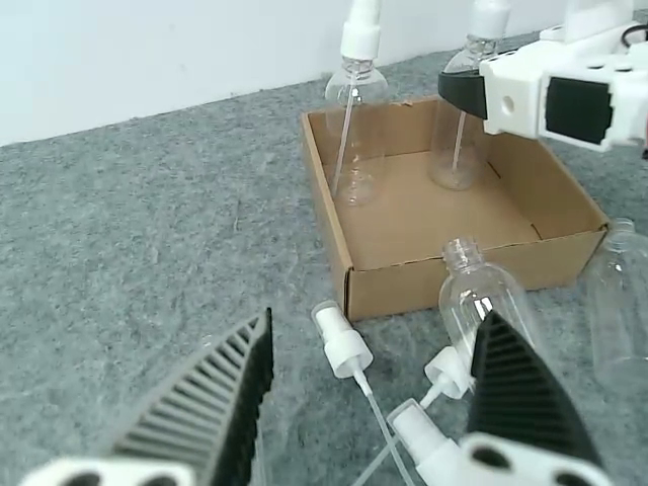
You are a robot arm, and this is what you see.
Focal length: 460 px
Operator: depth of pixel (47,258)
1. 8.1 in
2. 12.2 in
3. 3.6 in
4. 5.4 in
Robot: 2
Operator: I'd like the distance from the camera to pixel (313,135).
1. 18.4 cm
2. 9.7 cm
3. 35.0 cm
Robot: 3
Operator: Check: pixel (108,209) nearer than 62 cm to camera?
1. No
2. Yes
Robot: 2
